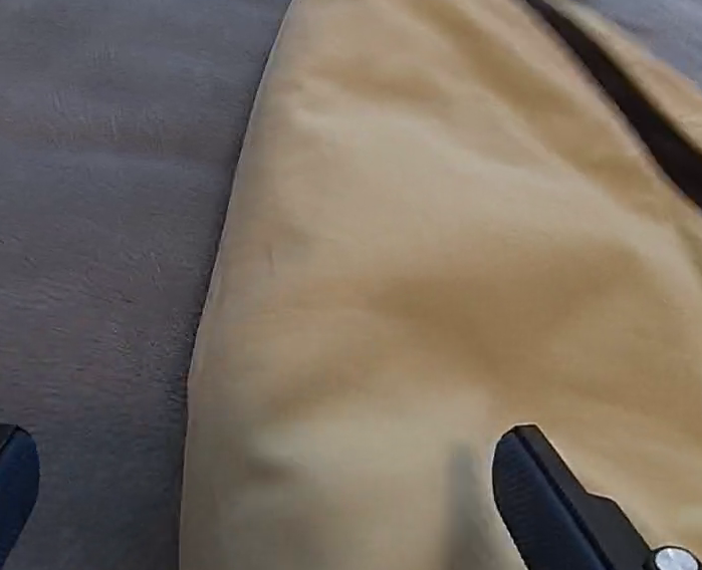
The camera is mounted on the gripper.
So how far away from us is the folded yellow jacket at 463,289 in this picture?
15.2 cm
I'd like to know the distance between the spot at 630,270 and the spot at 594,339.
2.8 cm
how far away is the spot at 172,103 from the camera in this shot
22.7 cm
